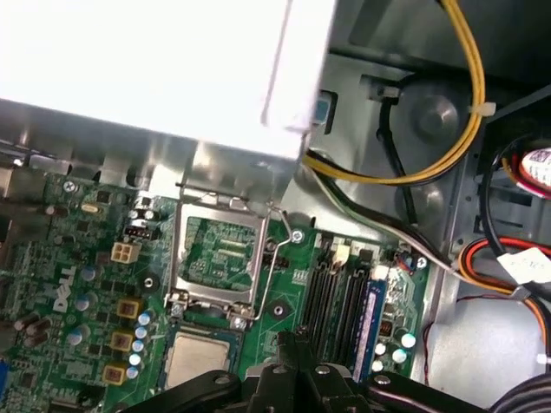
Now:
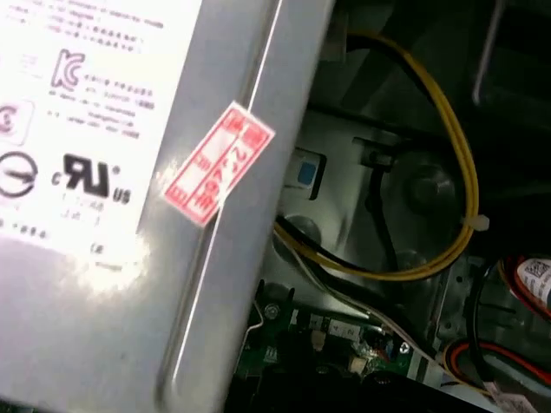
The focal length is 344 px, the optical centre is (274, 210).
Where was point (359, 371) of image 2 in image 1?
[383, 278]
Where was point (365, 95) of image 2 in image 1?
[372, 23]
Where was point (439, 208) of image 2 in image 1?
[445, 136]
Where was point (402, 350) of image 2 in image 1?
[419, 265]
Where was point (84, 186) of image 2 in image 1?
out of view
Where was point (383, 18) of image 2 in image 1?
out of view
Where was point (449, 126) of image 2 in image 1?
[454, 19]
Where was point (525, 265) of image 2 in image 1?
[529, 156]
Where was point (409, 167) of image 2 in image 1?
[415, 99]
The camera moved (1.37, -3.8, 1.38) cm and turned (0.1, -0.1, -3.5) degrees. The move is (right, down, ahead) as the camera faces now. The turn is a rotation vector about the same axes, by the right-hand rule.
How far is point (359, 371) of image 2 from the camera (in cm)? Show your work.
Same point in image 1: (383, 278)
Lens distortion: small
Corrected for the turn = (383, 278) rotated by (-0.1, 0.1, 3.5) degrees = (379, 285)
Parallax in y = 285 - 371 = -86 px
Pixels from centre = 285 - 210 = 75 px
Depth = (focal length * move down - pixels from centre * move ahead) / parallax = (344 * (-3.8) - 75 * 1.38) / (-86) = (-1307.2 - 103.5) / (-86) = -1410.7 / (-86) = 16.4 cm
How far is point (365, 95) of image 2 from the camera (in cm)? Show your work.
Same point in image 1: (372, 23)
Lens distortion: small
Corrected for the turn = (372, 23) rotated by (-0.1, 0.1, 3.5) degrees = (384, 30)
Parallax in y = 30 - 95 = -65 px
Pixels from centre = 30 - 210 = -180 px
Depth = (focal length * move down - pixels from centre * move ahead) / parallax = (344 * (-3.8) - (-180) * 1.38) / (-65) = (-1307.2 - (-248.4)) / (-65) = -1058.8 / (-65) = 16.3 cm
